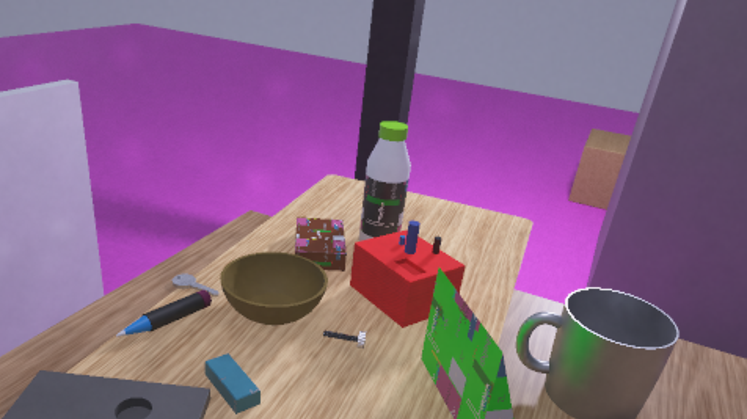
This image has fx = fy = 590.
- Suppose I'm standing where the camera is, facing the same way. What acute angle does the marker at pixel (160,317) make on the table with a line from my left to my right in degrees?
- 51 degrees
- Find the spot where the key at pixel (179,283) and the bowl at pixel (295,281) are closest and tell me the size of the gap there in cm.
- 2.0 cm
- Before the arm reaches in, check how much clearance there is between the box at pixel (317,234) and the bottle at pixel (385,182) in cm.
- 2.0 cm
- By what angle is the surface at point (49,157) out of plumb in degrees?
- 0 degrees
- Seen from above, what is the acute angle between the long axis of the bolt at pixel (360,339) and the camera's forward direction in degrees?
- 86 degrees
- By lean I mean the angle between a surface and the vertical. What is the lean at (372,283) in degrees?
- 0 degrees
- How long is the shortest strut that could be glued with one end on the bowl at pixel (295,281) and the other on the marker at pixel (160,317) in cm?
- 1.6 cm
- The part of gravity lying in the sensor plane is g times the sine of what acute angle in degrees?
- 67 degrees
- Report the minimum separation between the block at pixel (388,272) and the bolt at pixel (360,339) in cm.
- 4.4 cm
